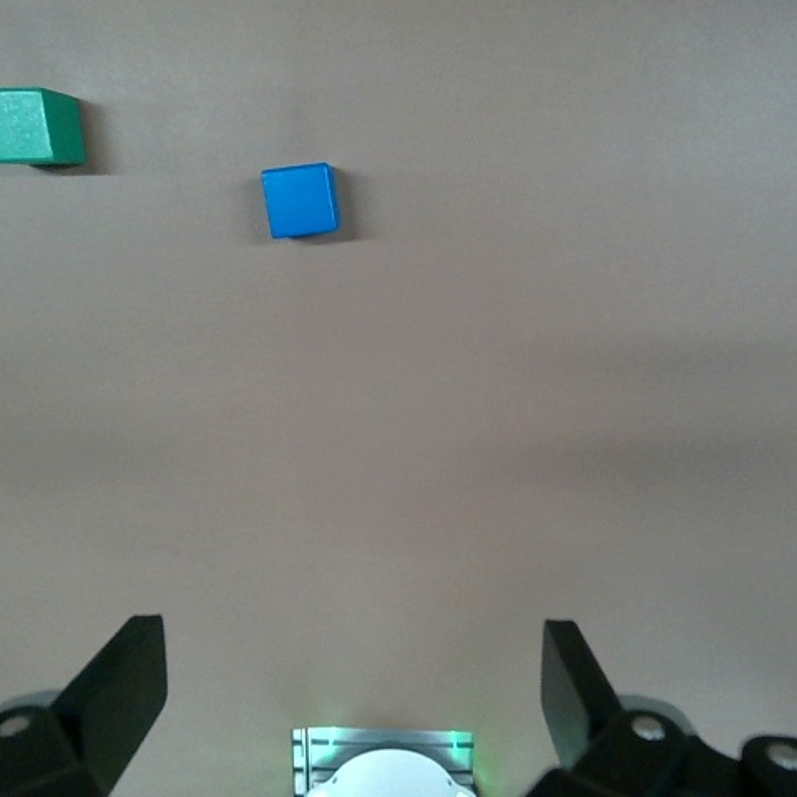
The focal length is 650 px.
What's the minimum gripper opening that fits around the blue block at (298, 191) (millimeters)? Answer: 52 mm
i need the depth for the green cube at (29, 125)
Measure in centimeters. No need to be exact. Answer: 46 cm
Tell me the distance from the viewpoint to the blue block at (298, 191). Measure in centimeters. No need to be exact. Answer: 47 cm
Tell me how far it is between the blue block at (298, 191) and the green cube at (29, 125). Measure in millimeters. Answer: 199 mm
